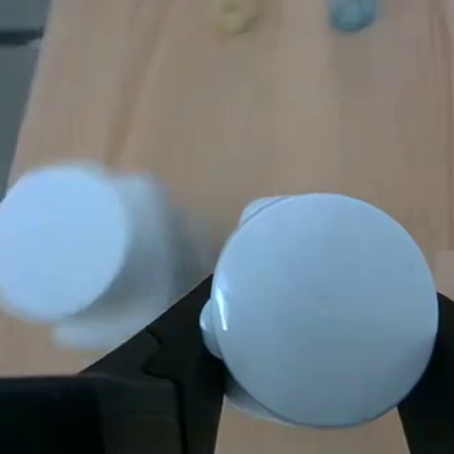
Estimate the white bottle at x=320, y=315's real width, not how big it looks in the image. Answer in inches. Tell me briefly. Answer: The white bottle at x=320, y=315 is approximately 1.5 in in width.
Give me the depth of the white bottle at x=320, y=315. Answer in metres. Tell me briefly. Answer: The distance from the camera to the white bottle at x=320, y=315 is 0.073 m.
